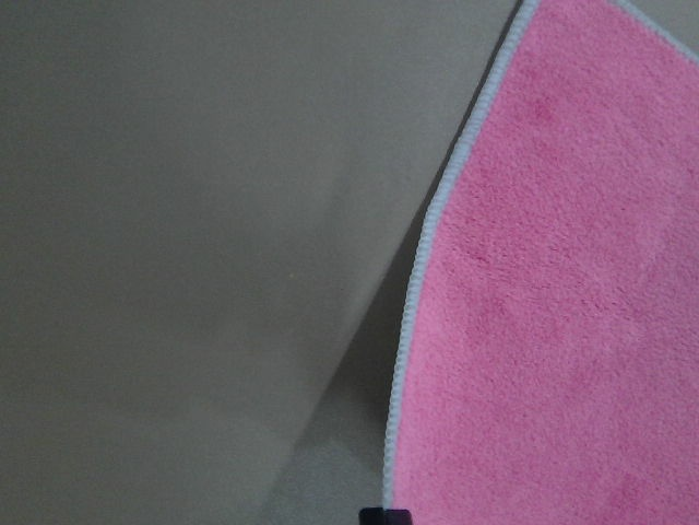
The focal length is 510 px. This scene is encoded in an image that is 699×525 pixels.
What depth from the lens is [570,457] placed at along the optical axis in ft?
0.724

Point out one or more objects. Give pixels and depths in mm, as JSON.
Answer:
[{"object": "hem", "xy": [422, 273], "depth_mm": 204}]

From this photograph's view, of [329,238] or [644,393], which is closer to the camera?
[329,238]

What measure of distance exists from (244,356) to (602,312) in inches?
6.07

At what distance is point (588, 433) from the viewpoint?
22.2 centimetres

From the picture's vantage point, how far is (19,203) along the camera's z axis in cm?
17.0

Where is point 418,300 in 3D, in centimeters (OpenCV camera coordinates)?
(2.8, 1.4, 20.4)

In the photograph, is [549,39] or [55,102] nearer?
[55,102]

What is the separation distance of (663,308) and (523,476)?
99 millimetres

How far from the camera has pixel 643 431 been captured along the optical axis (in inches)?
9.01

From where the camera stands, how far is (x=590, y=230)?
0.721 ft

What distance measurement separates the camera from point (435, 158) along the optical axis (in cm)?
20.5

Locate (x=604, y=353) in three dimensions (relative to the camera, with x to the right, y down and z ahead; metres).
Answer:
(0.112, 0.039, 0.223)

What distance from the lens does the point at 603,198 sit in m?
0.221

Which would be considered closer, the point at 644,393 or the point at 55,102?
the point at 55,102

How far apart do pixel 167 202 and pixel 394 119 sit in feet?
0.302

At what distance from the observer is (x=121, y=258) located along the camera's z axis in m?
0.179

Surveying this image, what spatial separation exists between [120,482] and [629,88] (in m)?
0.263
